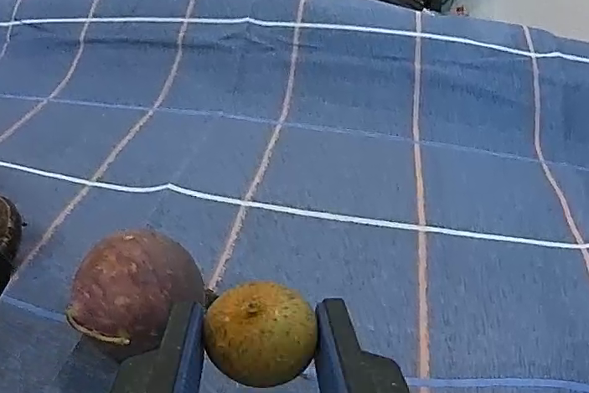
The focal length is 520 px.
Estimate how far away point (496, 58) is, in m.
0.33
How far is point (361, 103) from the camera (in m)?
0.35
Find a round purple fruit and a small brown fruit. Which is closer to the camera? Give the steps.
Round purple fruit: at (136, 287), depth ≈ 15.6 cm
Small brown fruit: at (261, 333), depth ≈ 10.6 cm
Depths: 10.6 < 15.6
Answer: small brown fruit
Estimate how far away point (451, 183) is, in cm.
27.9
